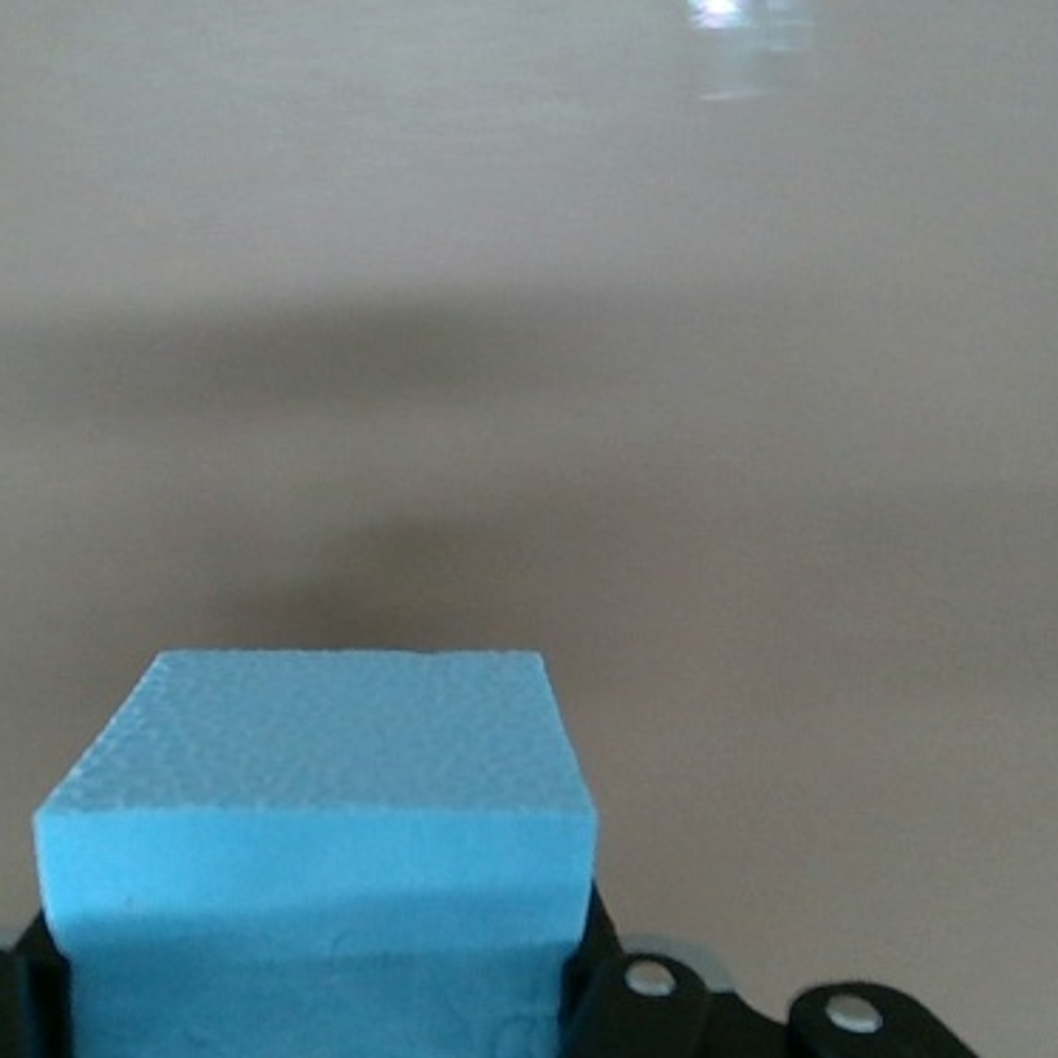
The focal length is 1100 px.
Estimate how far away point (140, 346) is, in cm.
29.7
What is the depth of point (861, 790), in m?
0.34
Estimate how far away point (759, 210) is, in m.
0.29
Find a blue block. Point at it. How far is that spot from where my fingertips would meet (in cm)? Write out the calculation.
Where the fingertips would meet: pixel (338, 871), depth ≈ 16.4 cm
Blue block: pixel (315, 855), depth ≈ 11.3 cm
Ahead = object depth - fingertip depth = 11.3 - 16.4 = -5.1 cm
Right of the fingertips ≈ 0.1 cm
Down from the fingertips ≈ -2.1 cm
Total distance = √(ahead² + right² + down²) = √((-5.1)² + 0.1² + (-2.1)²) = 5.5 cm
